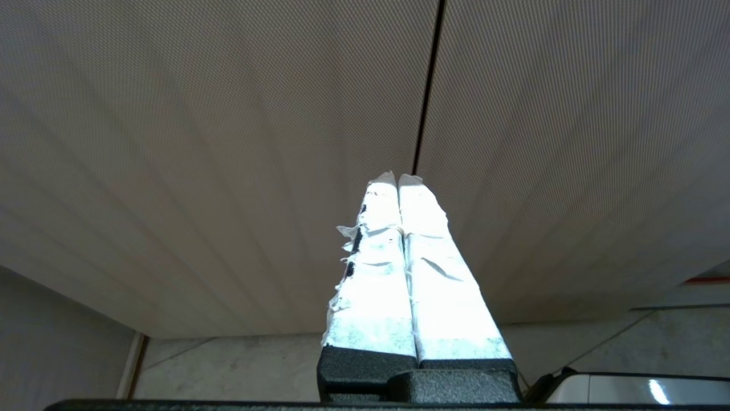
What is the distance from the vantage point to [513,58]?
0.197m

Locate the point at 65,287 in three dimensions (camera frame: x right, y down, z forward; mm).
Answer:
(-378, 97, 461)

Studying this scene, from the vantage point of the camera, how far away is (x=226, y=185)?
286 mm

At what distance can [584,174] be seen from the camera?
291 mm

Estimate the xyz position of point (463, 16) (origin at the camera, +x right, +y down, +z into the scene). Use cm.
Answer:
(4.6, -9.3, 17.7)

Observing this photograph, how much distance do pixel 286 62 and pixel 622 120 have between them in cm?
21.5

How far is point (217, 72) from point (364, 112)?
0.085 metres

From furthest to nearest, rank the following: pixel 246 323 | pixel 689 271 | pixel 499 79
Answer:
pixel 246 323
pixel 689 271
pixel 499 79

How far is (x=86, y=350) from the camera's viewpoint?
0.570 meters

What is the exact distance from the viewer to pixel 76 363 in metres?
0.550

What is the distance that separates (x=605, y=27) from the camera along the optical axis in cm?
18.4

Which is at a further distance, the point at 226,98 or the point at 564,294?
the point at 564,294

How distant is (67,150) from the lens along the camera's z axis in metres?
0.249

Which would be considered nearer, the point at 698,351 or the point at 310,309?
the point at 310,309

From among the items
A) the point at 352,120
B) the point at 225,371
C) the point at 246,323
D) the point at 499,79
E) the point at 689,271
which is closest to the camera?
the point at 499,79

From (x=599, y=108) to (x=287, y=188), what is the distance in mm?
221

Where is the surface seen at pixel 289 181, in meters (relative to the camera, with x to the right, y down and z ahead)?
(-0.058, -0.022, 0.283)

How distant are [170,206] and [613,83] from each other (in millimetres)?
329

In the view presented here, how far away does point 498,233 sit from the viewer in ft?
1.214

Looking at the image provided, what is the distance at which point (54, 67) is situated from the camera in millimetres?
195

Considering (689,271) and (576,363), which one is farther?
(576,363)

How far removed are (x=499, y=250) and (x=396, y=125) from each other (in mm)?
233

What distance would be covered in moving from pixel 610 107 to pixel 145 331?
28.38 inches
